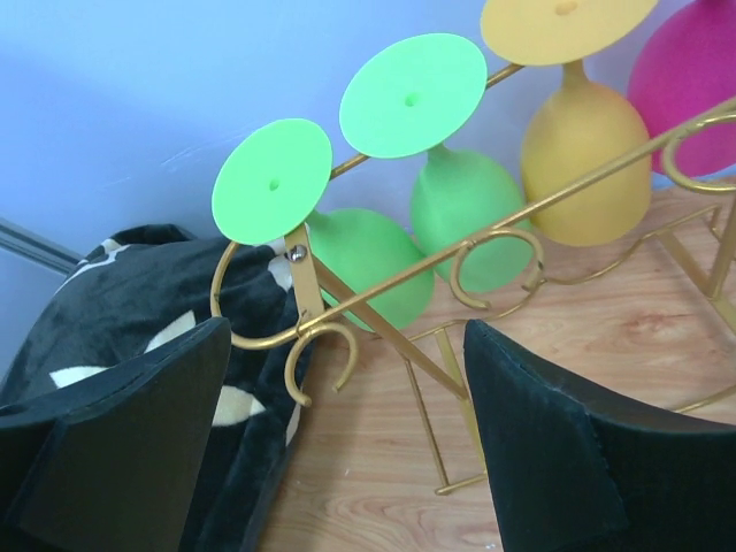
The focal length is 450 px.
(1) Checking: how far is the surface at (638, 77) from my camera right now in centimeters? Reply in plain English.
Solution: 26.8 centimetres or so.
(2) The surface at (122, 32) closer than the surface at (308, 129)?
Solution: No.
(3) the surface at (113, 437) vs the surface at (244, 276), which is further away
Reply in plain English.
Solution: It would be the surface at (244, 276).
